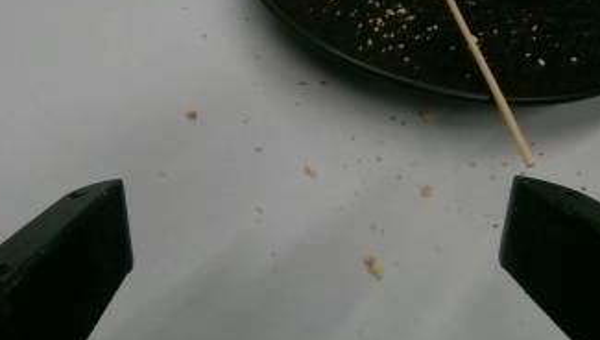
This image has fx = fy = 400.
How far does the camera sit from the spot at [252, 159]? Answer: Approx. 15.4 centimetres.
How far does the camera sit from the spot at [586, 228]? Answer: Approx. 7.4 centimetres.
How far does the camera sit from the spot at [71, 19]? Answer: Approx. 18.6 centimetres.
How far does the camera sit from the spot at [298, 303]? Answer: Approx. 12.7 centimetres.
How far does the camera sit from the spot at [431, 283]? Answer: Approx. 13.5 centimetres.
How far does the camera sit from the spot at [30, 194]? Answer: Approx. 13.8 centimetres.
